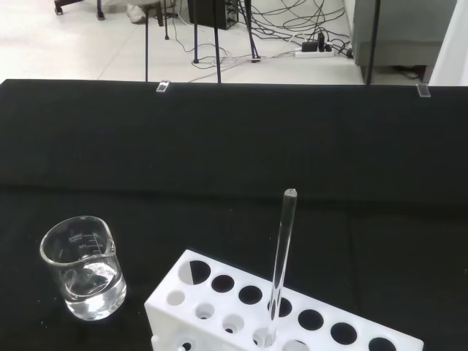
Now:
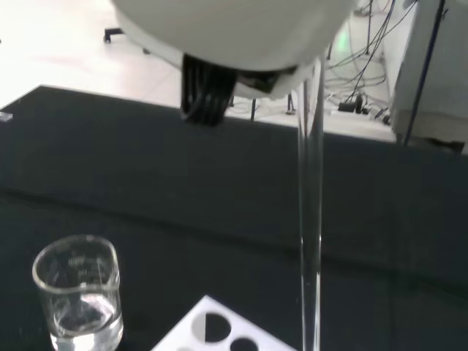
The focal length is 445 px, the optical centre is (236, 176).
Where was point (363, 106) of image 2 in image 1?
[326, 43]
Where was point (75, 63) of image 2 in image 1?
[31, 41]
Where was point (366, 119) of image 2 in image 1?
[330, 55]
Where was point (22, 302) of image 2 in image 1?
[35, 279]
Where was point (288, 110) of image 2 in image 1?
[253, 58]
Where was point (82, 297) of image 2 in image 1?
[87, 266]
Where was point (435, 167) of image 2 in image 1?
[382, 103]
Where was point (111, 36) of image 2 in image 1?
[62, 7]
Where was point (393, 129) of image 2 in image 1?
[357, 63]
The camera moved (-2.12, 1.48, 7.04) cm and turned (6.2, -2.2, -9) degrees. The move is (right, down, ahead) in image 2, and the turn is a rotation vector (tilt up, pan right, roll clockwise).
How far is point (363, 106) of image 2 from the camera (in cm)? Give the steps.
Same point in image 1: (326, 43)
Lens distortion: small
Without the rotation = (326, 43) rotated by (-6.2, 2.2, 9) degrees = (357, 109)
Disparity in x = 357 - 363 = -6 px, too small to triangulate
Estimated depth: about 277.5 cm
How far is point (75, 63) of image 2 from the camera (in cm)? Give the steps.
Same point in image 1: (31, 41)
Lens distortion: small
Without the rotation = (31, 41) rotated by (-6.2, 2.2, 9) degrees = (76, 66)
Disparity in y = 66 - 63 = 3 px, too small to triangulate
Estimated depth: about 313.7 cm
